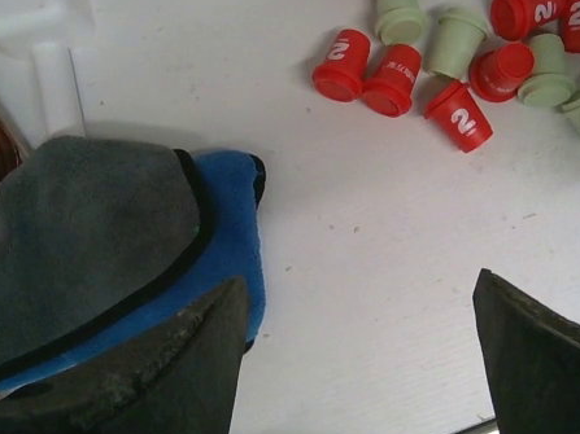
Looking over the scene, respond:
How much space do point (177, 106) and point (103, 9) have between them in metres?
0.096

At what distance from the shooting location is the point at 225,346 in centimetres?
12.5

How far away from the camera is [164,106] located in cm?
37.4

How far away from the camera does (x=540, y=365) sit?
0.094 meters

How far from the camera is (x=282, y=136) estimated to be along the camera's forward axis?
36.4 cm

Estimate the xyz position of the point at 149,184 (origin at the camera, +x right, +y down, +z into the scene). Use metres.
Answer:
(-0.088, -0.021, 0.329)

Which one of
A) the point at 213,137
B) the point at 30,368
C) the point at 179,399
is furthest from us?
the point at 213,137

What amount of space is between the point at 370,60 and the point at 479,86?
79mm

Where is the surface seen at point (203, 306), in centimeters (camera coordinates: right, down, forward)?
(-2.0, 2.1, 12.0)

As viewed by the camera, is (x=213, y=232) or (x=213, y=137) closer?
(x=213, y=232)

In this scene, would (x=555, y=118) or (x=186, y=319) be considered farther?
(x=555, y=118)

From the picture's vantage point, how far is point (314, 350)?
13.83 inches

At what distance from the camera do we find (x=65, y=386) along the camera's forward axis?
0.078 metres

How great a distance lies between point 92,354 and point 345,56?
25.1 cm

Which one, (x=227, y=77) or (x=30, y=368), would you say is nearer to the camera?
(x=30, y=368)

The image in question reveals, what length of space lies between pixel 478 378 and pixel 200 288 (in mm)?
196

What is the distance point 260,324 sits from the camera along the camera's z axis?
1.098ft

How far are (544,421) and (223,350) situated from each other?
2.79 inches

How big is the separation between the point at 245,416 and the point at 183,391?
10.89 inches

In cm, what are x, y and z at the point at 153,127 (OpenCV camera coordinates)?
(-9.8, -6.5, 37.4)

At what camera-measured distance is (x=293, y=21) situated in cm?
37.0

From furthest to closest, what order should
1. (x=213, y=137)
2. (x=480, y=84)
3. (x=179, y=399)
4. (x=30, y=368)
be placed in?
(x=213, y=137) → (x=480, y=84) → (x=30, y=368) → (x=179, y=399)

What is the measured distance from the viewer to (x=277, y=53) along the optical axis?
0.370 meters
